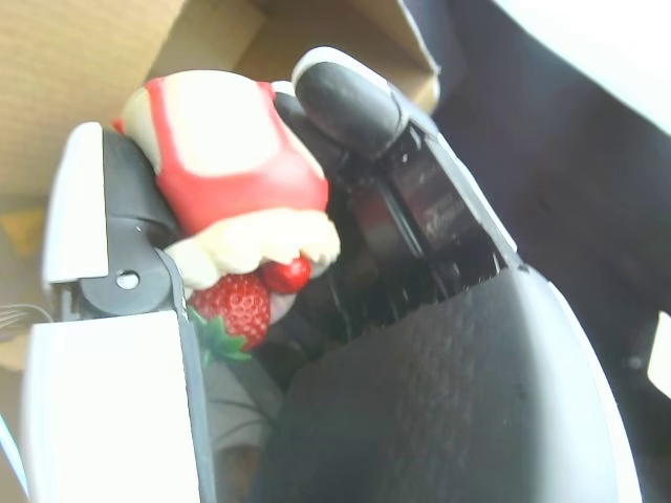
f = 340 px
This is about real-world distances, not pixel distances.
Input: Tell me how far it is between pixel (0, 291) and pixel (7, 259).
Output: Approximately 1.9 inches.
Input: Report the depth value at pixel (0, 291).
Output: Its depth is about 13.1 inches.
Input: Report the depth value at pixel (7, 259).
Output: Estimated at 12.2 inches.
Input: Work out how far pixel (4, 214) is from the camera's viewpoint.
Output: I'd say 11.0 inches.
